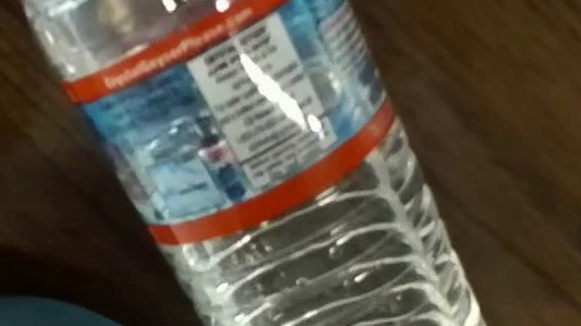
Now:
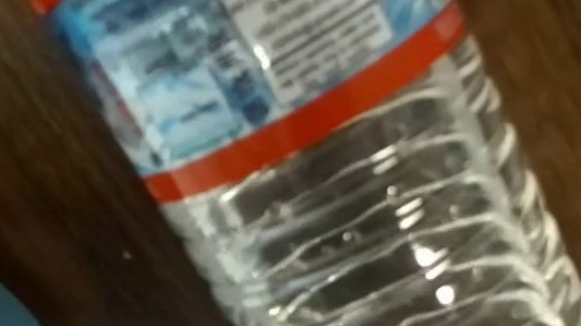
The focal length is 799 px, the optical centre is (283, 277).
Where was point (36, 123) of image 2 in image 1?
[115, 186]
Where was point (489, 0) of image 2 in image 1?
out of view
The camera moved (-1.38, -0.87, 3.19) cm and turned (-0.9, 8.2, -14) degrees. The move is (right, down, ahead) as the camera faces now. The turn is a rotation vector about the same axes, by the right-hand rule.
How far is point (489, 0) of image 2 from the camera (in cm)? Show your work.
Match in image 1: out of view, so can't triangulate
Depth by eye ≈ 15.9 cm
